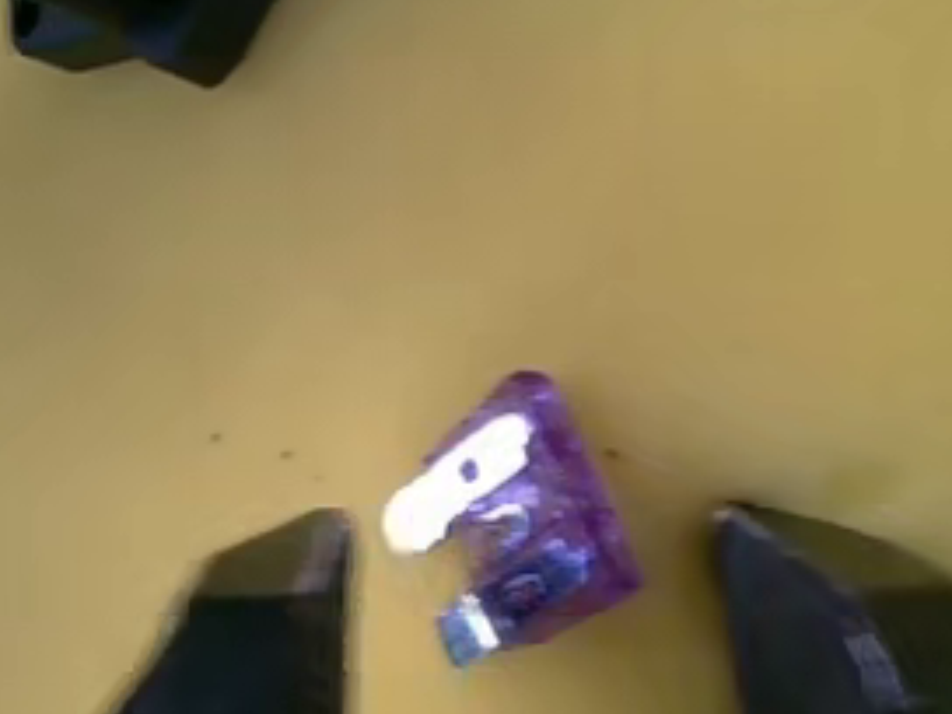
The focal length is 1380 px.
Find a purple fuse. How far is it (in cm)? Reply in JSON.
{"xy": [509, 484], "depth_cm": 10.2}
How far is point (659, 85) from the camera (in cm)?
10.3
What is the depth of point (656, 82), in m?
0.104
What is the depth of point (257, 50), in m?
0.135
